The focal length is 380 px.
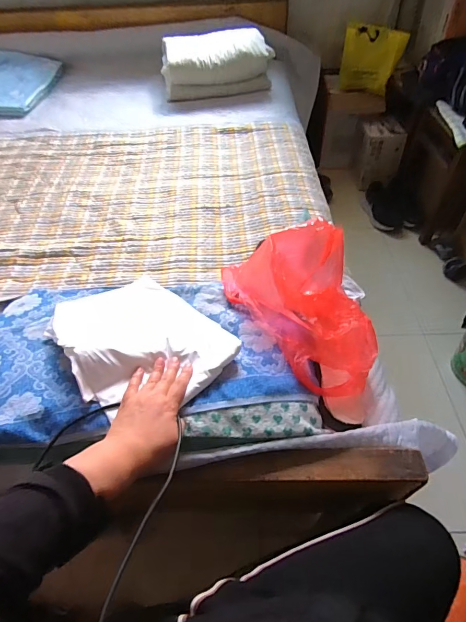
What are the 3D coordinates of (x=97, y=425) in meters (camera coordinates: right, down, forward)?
(-0.186, 0.158, 0.516)

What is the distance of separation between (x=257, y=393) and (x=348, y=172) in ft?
5.59

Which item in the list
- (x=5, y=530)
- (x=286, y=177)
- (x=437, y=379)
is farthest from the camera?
(x=437, y=379)

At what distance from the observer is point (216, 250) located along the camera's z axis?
92.8cm

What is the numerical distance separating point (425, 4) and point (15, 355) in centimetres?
208.6

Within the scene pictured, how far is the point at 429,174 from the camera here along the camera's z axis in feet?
5.08

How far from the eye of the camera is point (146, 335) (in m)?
0.60

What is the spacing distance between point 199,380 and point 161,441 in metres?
0.11

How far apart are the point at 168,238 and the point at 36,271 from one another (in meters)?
0.33

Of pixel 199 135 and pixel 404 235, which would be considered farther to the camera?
pixel 404 235

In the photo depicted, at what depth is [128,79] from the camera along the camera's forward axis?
1687mm

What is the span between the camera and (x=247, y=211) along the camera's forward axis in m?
1.01

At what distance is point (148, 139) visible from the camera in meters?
1.30

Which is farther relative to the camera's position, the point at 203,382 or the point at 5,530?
the point at 203,382

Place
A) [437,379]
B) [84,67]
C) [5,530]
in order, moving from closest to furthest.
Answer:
[5,530], [437,379], [84,67]

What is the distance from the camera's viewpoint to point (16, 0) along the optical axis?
1669 millimetres

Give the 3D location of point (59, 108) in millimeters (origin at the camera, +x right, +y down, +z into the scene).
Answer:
(-685, -796, 1479)

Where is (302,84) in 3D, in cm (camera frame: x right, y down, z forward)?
(30.7, -100.5, 166.6)

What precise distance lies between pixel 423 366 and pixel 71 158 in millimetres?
1361

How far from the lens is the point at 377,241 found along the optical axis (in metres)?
1.71

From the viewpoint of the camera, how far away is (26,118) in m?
1.45

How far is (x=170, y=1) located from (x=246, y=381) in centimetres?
190.3
